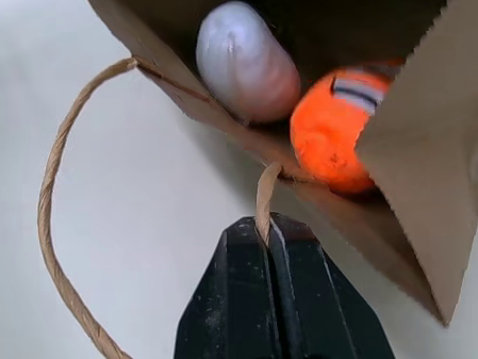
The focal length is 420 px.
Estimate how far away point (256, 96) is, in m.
0.203
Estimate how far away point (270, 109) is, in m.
0.211
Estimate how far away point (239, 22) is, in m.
0.195
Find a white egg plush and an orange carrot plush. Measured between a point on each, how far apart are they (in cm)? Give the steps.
White egg plush: pixel (246, 69), depth ~ 19.7 cm
Orange carrot plush: pixel (329, 119), depth ~ 18.0 cm
Gap across the image ~ 4.3 cm
Depth gap = 19.7 - 18.0 = 1.7 cm
Straight-line distance = sqrt(gap across the image**2 + depth gap**2) = sqrt(4.3**2 + 1.7**2) = 4.6 cm
